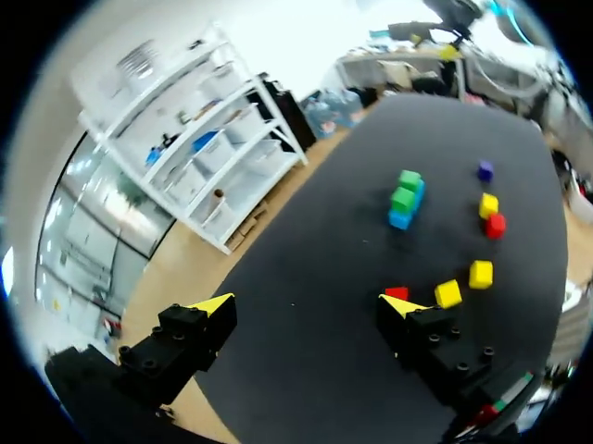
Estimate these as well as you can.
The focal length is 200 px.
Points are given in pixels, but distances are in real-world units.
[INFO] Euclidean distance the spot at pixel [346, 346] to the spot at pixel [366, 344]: 31 millimeters
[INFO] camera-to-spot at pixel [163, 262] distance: 2150 millimeters
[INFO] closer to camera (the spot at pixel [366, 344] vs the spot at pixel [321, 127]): The spot at pixel [366, 344]
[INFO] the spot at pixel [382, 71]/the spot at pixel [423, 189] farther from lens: The spot at pixel [382, 71]
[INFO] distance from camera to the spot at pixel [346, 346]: 247 millimeters
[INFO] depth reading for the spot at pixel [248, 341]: 314 millimeters
